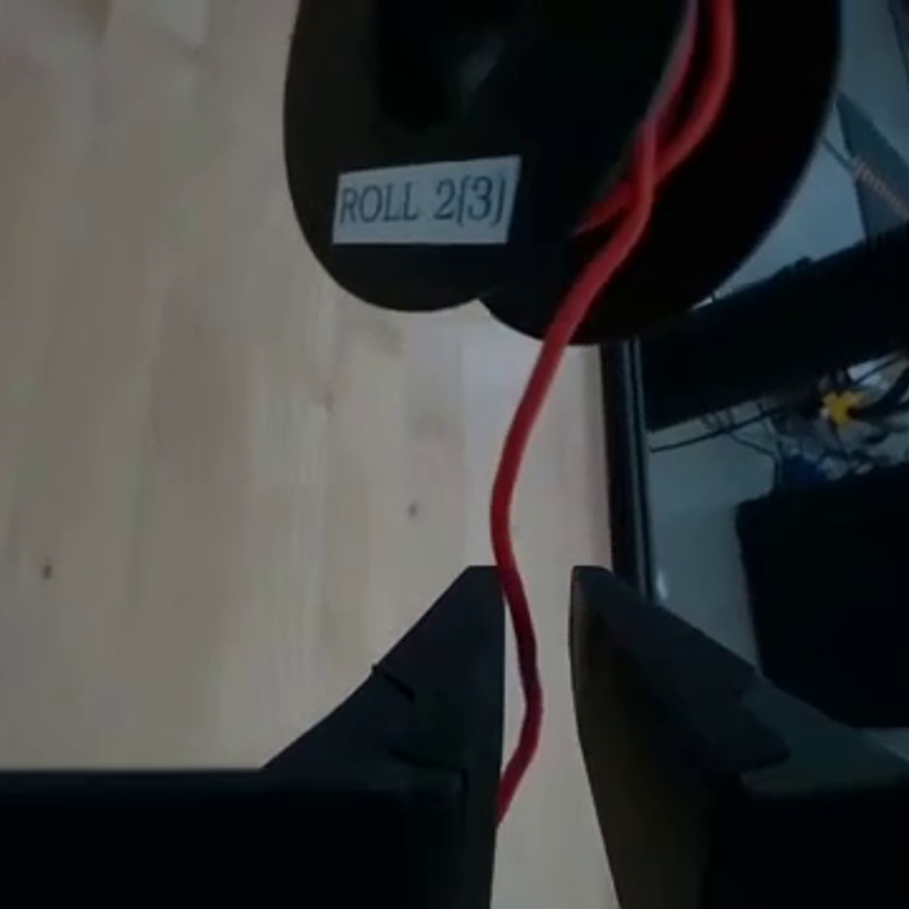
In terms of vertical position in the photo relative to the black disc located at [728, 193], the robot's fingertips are further down.
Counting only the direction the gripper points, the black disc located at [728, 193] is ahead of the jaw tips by 0.01 metres.
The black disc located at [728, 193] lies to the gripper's right.
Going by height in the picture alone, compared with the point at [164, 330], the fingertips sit lower.
